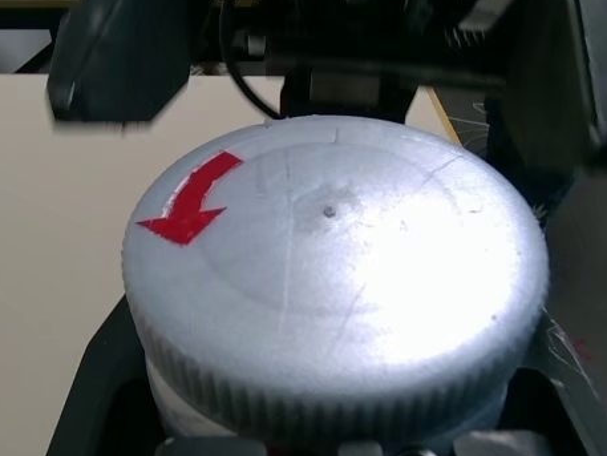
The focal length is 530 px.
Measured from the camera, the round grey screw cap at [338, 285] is 3 in away.
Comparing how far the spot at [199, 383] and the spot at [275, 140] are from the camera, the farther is the spot at [275, 140].
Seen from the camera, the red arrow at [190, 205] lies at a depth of 3 in.
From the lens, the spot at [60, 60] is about 4 in away.
